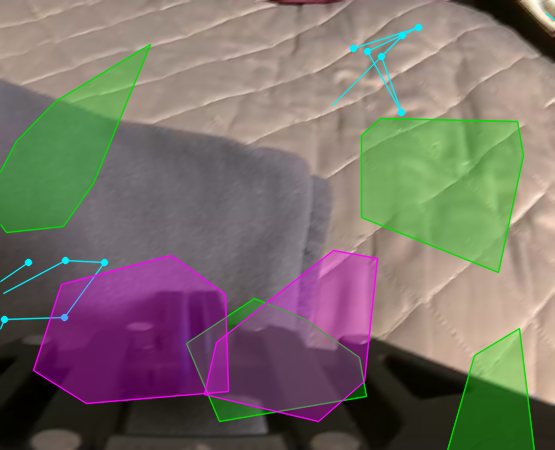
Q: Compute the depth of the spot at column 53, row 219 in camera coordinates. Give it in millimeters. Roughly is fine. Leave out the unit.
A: 155
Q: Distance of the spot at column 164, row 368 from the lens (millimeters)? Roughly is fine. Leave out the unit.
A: 89
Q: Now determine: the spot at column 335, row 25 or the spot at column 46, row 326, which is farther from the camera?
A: spot at column 335, row 25
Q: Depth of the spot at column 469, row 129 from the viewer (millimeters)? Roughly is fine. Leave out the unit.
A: 294
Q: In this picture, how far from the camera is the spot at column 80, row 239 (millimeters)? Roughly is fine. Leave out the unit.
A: 153
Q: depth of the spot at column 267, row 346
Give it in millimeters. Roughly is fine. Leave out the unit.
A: 91
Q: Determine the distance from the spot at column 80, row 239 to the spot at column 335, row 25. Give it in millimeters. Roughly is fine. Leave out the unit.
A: 283
